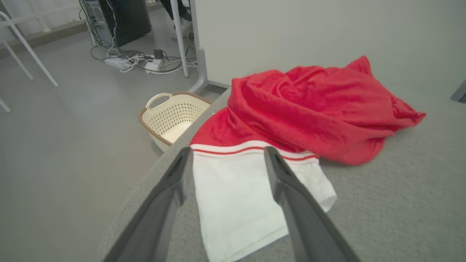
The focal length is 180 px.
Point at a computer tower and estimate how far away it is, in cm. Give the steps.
Position in the image: (130, 9)
Endpoints: (90, 23), (150, 23)
Size in the image = 150 - 90 = 60 px
Actual size: about 54.0 cm
Depth = focal length * actual size / size in the image = 180 * 54.0 / 60 = 162.0 cm
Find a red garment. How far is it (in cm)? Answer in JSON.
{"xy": [330, 124], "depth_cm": 17.4}
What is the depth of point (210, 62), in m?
0.863
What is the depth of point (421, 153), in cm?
19.7
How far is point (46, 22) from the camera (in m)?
1.563
